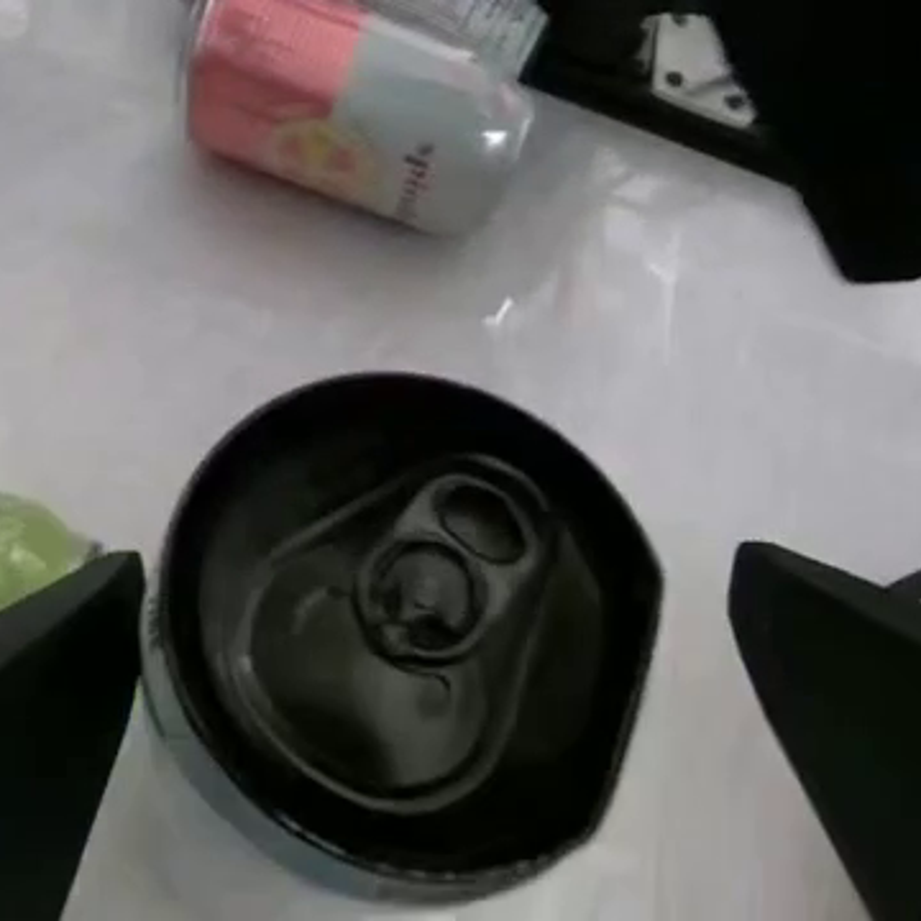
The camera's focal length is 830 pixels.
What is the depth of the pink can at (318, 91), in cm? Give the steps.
True span: about 11.9 cm
Edges: (189, 43), (512, 164)
Apparent span = sqrt((512 - 189)^2 + (164 - 43)^2) = 345 px
Distance from the camera = focal length * true span / apparent span = 830 * 11.9 / 345 = 28.6 cm
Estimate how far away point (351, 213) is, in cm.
33.7
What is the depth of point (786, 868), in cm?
24.3
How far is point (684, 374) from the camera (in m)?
0.334
